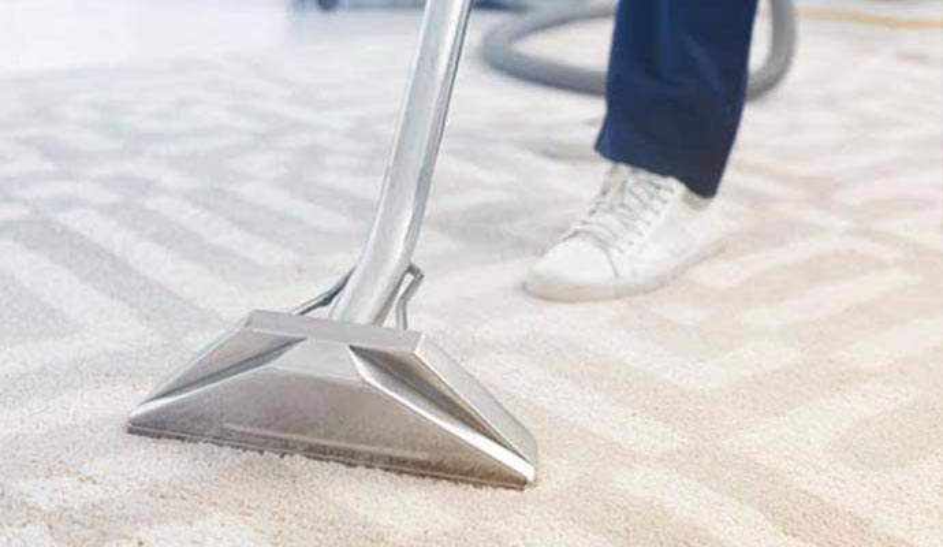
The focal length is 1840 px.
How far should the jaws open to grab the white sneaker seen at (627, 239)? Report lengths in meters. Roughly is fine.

0.12 meters

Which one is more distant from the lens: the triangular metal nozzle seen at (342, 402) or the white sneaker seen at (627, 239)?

Looks like the white sneaker.

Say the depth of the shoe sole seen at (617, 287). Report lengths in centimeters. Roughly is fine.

It's about 182 centimeters away.

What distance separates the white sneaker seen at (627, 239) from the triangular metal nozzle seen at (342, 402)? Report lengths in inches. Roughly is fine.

They're about 21 inches apart.

